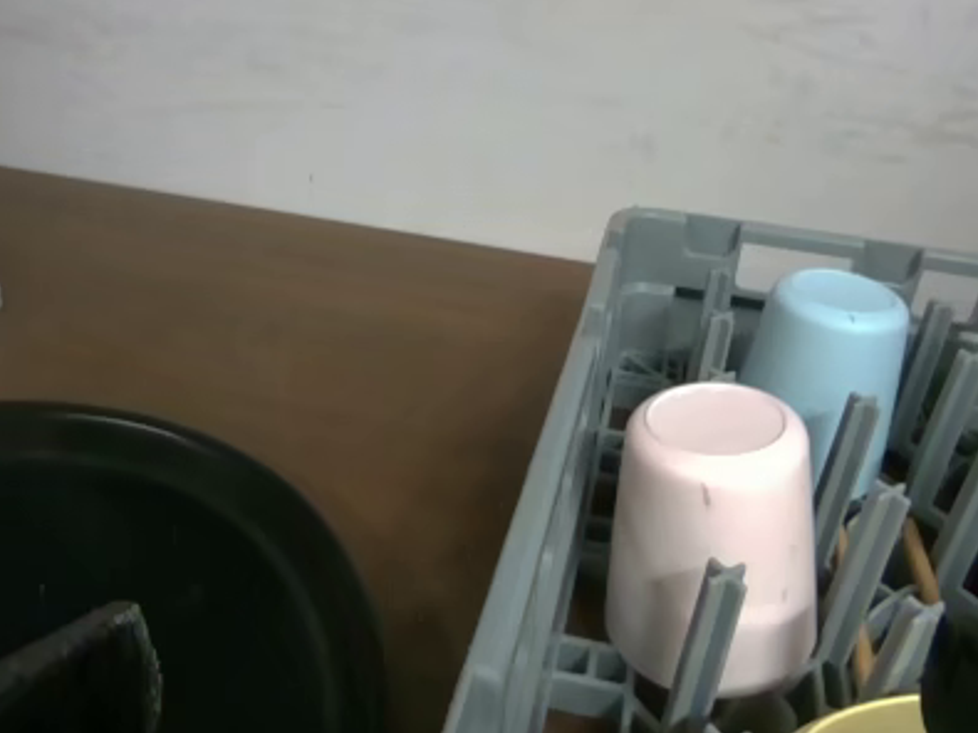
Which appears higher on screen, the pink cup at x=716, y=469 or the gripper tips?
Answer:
the pink cup at x=716, y=469
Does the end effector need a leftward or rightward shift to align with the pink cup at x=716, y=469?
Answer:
right
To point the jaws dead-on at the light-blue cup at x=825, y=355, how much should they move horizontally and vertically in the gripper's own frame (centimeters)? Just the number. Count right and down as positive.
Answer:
(11.7, 6.5)
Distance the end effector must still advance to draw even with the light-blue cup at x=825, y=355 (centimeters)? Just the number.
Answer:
22.7
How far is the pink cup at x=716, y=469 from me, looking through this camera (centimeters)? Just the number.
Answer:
23.7
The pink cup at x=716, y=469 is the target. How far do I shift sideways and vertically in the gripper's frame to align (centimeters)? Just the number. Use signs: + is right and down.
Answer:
(5.3, 5.8)
